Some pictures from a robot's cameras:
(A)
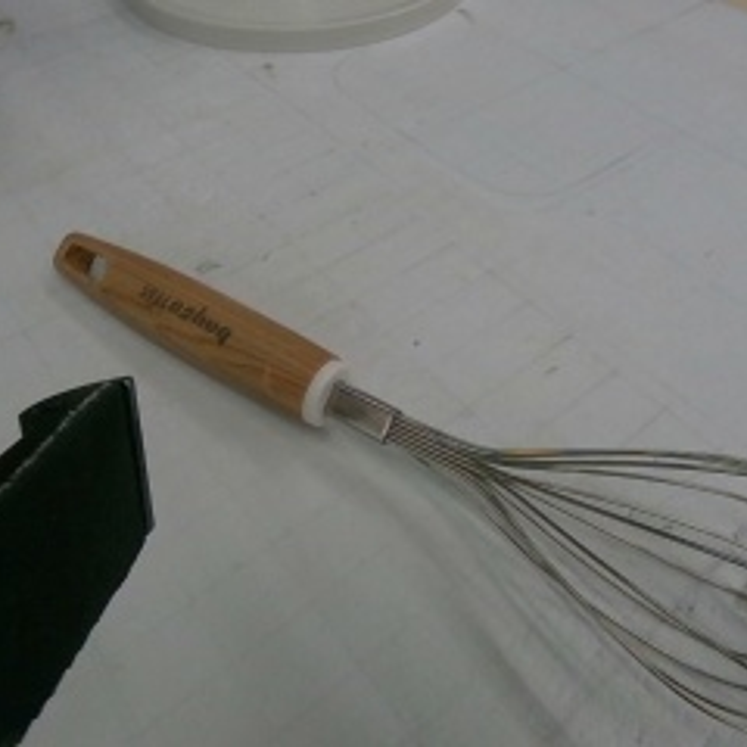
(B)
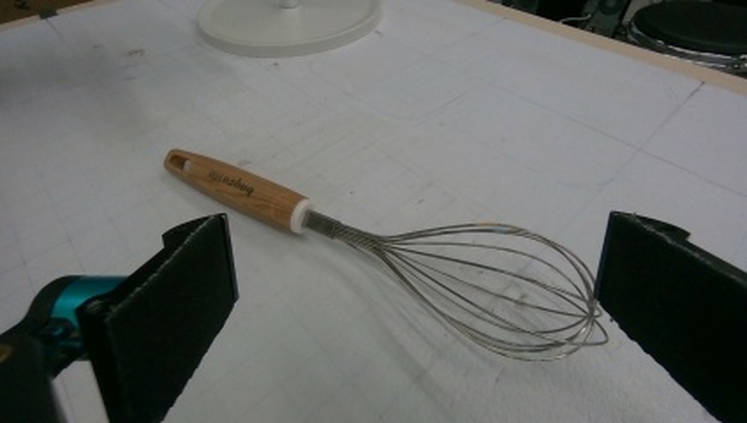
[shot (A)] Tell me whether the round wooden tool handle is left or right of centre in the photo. left
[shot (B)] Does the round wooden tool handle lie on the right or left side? left
